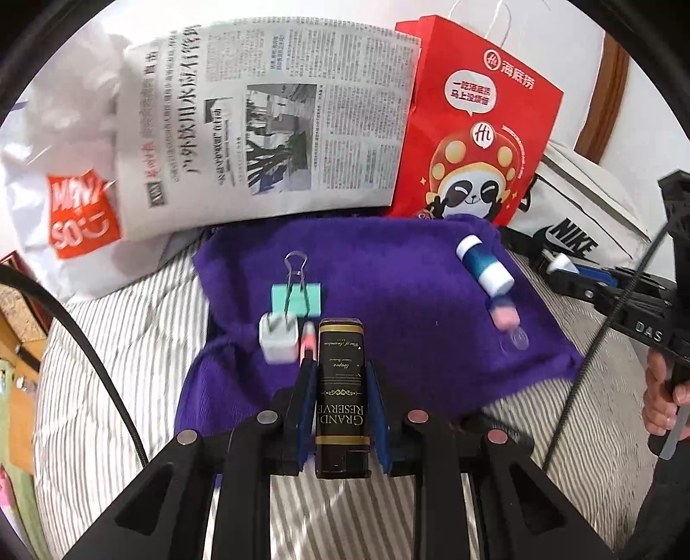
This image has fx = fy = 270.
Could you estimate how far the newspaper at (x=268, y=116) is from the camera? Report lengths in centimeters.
Approx. 18.0 centimeters.

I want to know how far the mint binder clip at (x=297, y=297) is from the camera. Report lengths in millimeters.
Approx. 220 millimeters.

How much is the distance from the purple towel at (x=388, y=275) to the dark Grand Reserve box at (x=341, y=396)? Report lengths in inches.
Approx. 7.0 inches.

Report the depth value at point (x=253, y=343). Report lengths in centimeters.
Approx. 18.6 centimeters.

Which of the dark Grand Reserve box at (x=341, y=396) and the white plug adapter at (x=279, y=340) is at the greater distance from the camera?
The white plug adapter.

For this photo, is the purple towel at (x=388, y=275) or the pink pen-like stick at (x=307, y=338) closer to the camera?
The pink pen-like stick.

